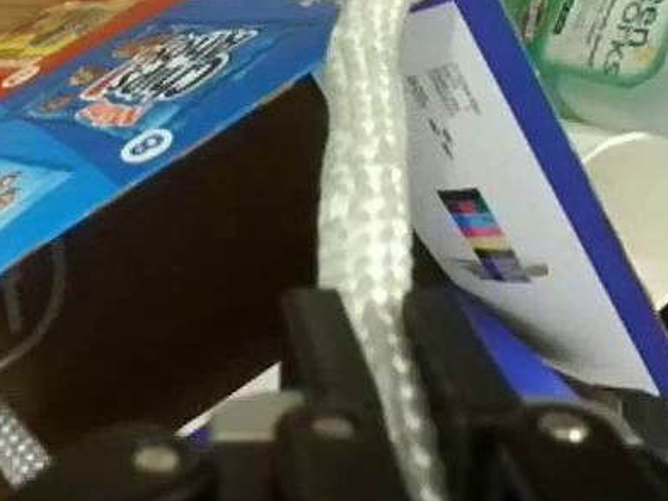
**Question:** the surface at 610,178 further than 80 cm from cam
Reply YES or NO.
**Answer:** NO

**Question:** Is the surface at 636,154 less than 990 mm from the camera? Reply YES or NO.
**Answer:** YES

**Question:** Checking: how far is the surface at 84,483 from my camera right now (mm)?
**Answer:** Around 115 mm.

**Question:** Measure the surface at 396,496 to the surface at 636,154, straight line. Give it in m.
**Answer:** Straight line: 0.430 m.

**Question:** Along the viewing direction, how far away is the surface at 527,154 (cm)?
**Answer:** Close to 36.0 cm.

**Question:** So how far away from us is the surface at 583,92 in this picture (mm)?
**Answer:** 547 mm or so.

